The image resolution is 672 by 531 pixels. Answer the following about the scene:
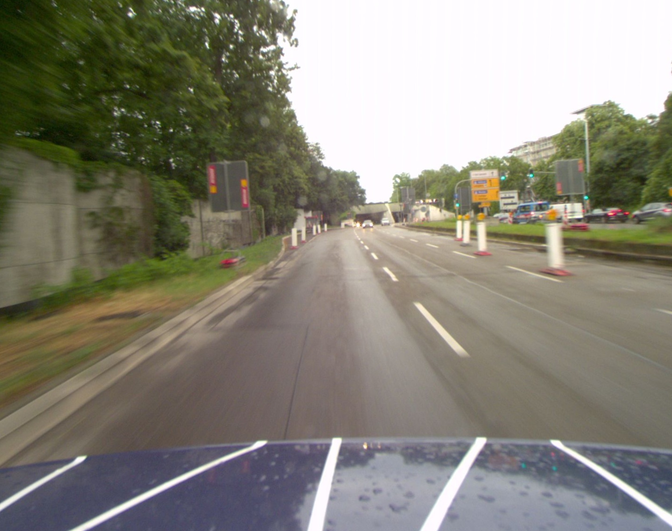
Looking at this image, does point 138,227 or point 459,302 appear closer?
point 459,302

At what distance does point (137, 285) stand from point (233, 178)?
15.1 feet

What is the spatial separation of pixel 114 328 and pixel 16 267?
5.19 m

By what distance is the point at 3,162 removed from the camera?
6.09 metres

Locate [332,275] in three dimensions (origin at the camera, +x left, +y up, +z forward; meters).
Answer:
(0.10, -0.26, 13.19)

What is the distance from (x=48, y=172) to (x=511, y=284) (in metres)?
12.0

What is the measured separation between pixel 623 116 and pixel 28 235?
266 ft

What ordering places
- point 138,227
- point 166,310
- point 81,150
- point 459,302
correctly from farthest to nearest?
point 138,227 > point 81,150 > point 459,302 > point 166,310

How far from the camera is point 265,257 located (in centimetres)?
1848

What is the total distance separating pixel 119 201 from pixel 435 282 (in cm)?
1124

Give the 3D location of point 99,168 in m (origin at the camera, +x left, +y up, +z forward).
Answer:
(7.97, 3.29, 14.12)

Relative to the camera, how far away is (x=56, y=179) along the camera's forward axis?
11.2 m

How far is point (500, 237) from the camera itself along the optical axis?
24.5 metres

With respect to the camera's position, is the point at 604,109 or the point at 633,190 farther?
the point at 604,109

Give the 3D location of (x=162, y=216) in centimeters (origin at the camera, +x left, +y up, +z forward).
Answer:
(825, 238, 2022)

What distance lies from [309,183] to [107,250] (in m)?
62.3

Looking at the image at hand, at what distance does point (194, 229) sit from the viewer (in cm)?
2773

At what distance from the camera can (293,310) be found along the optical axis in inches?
330

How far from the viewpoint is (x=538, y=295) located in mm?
8989

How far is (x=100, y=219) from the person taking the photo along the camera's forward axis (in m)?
14.3

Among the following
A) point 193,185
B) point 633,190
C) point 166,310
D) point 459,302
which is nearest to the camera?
point 166,310

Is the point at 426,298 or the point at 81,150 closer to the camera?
the point at 426,298

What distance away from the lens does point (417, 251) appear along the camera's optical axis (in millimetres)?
20509
